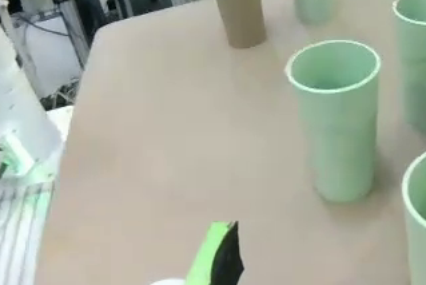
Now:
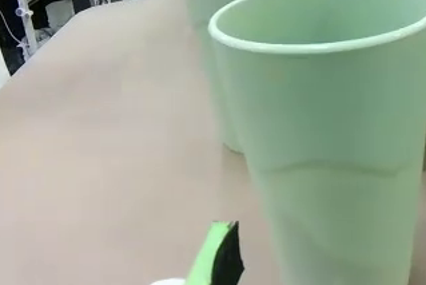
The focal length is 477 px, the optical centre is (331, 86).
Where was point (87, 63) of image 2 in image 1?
[140, 106]
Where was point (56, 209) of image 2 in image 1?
hidden
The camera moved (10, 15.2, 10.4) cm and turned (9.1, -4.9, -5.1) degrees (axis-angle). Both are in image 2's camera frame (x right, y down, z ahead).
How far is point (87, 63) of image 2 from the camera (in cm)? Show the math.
In image 1: (140, 106)
Lens distortion: too large to triangulate
Estimated depth ≈ 61.3 cm
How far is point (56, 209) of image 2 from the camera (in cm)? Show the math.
In image 1: hidden, so can't triangulate
Estimated depth ≈ 32.7 cm
